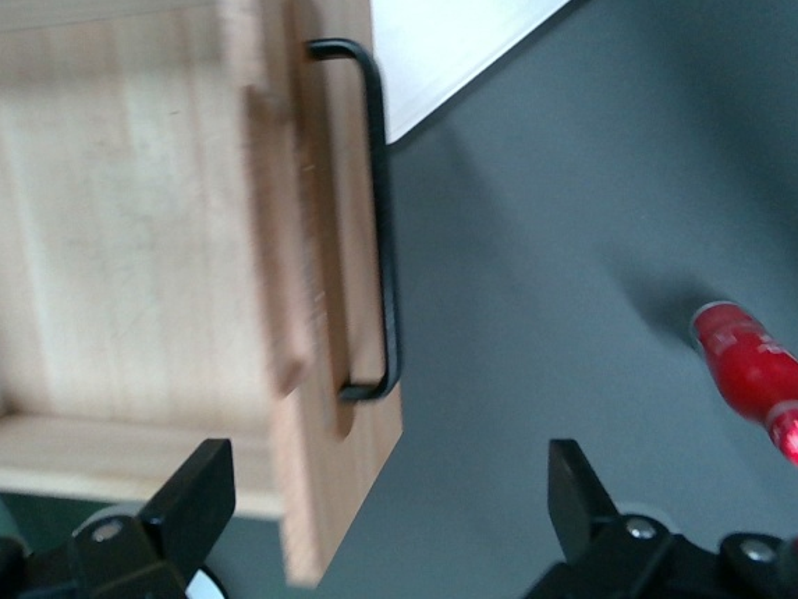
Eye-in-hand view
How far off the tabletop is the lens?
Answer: The camera is at 49.0 centimeters.
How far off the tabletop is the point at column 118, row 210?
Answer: Its height is 21.1 centimeters.
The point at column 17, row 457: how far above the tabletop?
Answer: It's 26.7 centimeters up.
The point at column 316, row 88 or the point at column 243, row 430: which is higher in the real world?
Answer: The point at column 316, row 88 is higher.
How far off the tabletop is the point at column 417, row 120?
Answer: It's 0.0 centimeters up.
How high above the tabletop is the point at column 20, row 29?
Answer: It's 21.7 centimeters up.
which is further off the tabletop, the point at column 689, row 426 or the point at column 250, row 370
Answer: The point at column 250, row 370 is higher.
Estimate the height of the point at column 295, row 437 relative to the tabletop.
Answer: Its height is 30.2 centimeters.
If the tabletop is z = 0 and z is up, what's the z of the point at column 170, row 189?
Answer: It's 20.8 centimeters up.
